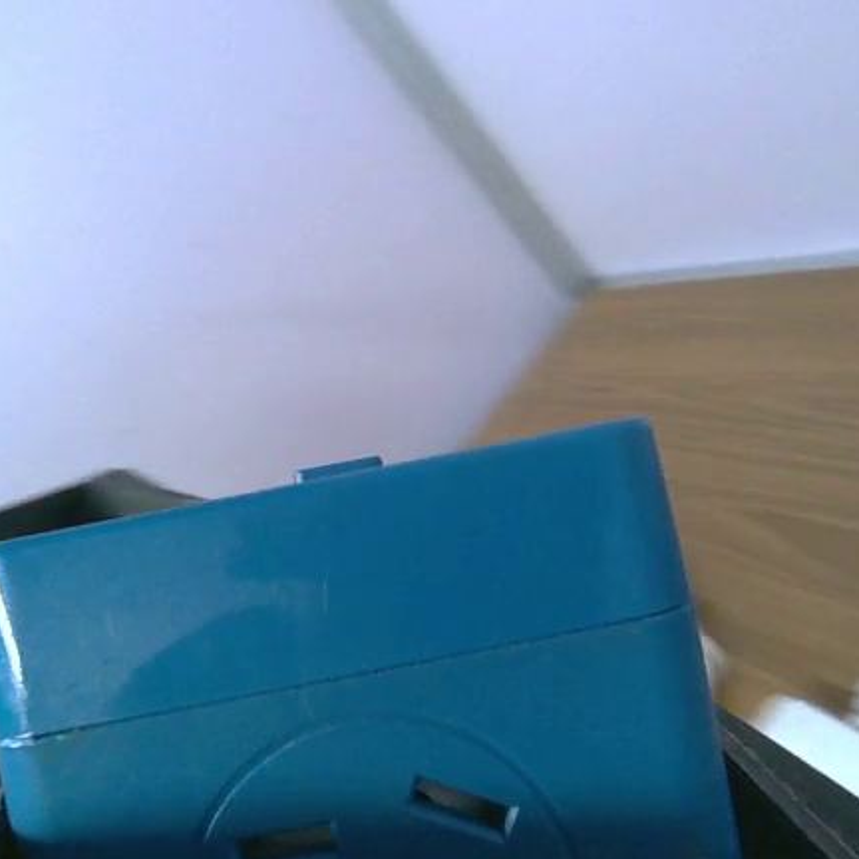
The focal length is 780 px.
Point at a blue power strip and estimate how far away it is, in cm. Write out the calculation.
Pixel: (364, 706)
Endpoints: (5, 789), (703, 684)
Apparent size = √((703 - 5)² + (789 - 684)²) = 706 px
True size ≈ 6.9 cm
Distance from the camera = focal length × true size / apparent size = 780 × 6.9 / 706 = 7.6 cm
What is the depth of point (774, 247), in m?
0.646
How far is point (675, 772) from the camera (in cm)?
7.6
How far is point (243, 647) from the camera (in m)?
0.077
